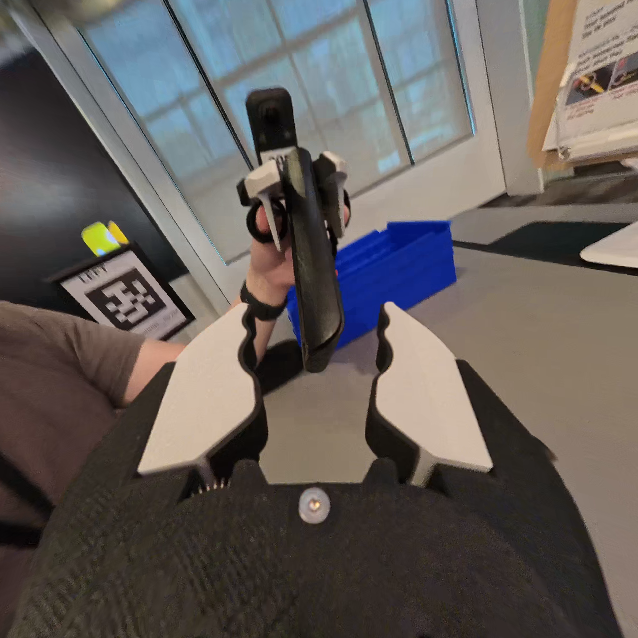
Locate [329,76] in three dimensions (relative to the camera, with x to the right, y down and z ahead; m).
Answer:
(0.100, -2.245, 2.482)

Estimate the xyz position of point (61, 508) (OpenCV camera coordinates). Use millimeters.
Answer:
(-51, 38, 53)

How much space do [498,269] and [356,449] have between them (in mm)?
363

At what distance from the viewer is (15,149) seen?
43.33 inches

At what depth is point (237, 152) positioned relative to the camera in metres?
2.56

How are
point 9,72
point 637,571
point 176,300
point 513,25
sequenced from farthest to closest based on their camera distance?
1. point 513,25
2. point 9,72
3. point 176,300
4. point 637,571

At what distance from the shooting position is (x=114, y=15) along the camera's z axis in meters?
2.10

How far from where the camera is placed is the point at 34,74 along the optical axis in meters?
1.03

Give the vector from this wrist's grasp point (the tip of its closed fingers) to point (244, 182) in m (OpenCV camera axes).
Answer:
(-0.056, -0.099, 0.062)

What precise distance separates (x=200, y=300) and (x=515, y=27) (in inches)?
142.88

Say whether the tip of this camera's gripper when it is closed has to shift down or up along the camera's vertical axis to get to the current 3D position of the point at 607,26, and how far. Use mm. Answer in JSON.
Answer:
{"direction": "up", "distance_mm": 277}

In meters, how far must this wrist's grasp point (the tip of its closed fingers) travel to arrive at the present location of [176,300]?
0.91

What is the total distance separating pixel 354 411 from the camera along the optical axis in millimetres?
312

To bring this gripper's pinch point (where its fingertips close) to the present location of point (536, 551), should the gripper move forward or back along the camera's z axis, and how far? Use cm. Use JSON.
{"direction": "back", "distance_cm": 9.8}

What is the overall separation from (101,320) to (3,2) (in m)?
2.50

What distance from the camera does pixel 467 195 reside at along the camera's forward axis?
3.00 m

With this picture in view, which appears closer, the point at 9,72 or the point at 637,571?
the point at 637,571

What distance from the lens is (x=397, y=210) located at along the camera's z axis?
2937mm

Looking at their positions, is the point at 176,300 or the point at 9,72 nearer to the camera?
the point at 176,300

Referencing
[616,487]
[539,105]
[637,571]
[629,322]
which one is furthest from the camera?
[539,105]

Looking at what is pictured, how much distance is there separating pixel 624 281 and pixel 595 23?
263 millimetres

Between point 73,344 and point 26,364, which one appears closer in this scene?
point 26,364

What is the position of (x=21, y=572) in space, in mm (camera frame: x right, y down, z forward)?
(-247, 210, 222)

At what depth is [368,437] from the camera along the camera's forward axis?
7.8 cm

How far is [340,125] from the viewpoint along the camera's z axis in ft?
8.64

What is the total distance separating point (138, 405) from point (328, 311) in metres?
0.08

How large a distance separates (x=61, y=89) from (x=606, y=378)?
179.4 cm
